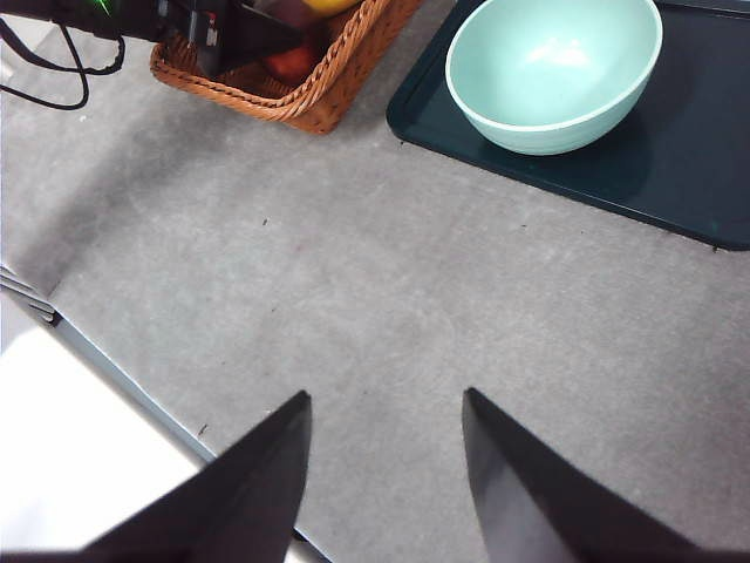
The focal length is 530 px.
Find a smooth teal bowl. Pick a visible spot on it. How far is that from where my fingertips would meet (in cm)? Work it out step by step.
Where the fingertips would meet: at (388, 406), depth ≈ 12.3 cm
Smooth teal bowl: at (545, 75), depth ≈ 36.6 cm
Ahead = object depth − fingertip depth = 36.6 − 12.3 = 24.3 cm
Right of the fingertips ≈ 11.0 cm
Down from the fingertips ≈ -17.1 cm
Straight-line distance = √(ahead² + right² + down²) = √(24.3² + 11.0² + (-17.1)²) = 31.7 cm
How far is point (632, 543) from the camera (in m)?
0.066
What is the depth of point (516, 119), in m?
0.359
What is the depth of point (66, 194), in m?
0.519
